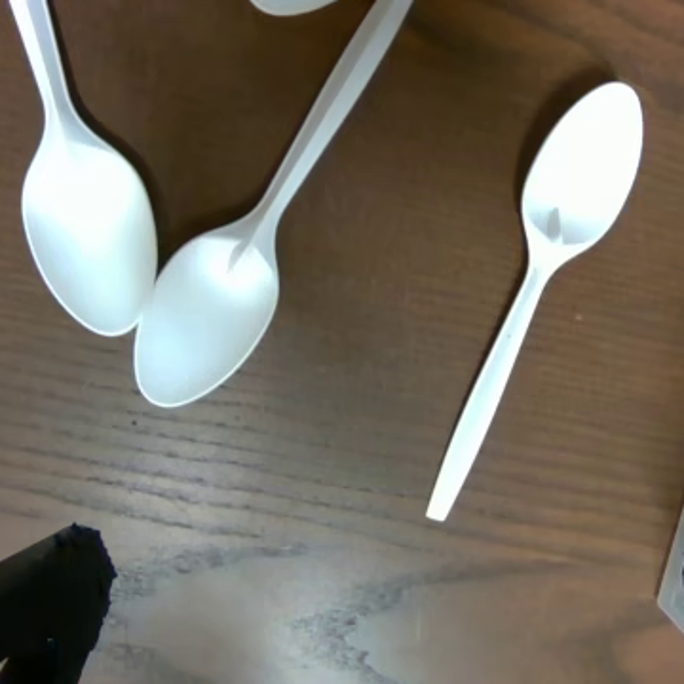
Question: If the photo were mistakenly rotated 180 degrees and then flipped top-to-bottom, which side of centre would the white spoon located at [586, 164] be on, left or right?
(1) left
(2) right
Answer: 1

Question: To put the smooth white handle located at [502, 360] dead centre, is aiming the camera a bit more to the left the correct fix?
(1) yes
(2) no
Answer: 2

